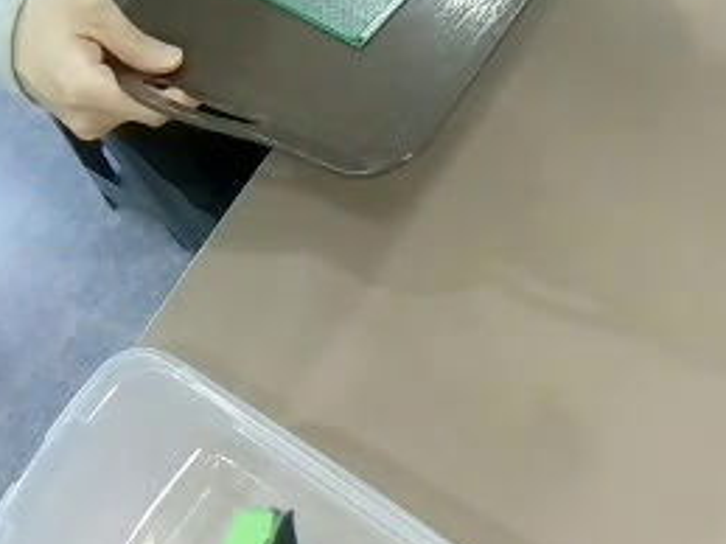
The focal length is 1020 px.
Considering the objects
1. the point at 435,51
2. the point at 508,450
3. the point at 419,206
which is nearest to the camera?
the point at 435,51

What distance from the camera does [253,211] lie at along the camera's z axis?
0.719m

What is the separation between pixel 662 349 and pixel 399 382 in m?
0.163

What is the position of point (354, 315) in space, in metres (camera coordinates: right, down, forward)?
(-0.006, 0.028, 0.656)

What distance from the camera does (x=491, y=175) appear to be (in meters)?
0.671

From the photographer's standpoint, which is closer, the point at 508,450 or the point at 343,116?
the point at 343,116

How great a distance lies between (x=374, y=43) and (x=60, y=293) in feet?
4.868

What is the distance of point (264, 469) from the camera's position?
2.048 ft

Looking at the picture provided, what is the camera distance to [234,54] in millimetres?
561

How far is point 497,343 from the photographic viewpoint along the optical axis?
2.021 ft

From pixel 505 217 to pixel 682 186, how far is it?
116mm

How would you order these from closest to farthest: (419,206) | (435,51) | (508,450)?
(435,51), (508,450), (419,206)

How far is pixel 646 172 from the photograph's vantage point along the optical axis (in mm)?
636

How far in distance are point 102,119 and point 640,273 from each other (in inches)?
13.05

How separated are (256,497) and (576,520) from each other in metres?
0.198

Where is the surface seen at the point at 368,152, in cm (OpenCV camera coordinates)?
(0.2, -5.8, 49.3)

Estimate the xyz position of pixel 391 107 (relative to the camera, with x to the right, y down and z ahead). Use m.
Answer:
(0.013, -0.082, 0.503)

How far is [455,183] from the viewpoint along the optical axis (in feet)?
2.221

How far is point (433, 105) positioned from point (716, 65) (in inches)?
10.57

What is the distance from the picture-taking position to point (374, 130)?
50.1cm

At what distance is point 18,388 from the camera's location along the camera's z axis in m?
1.813

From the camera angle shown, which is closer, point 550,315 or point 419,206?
point 550,315
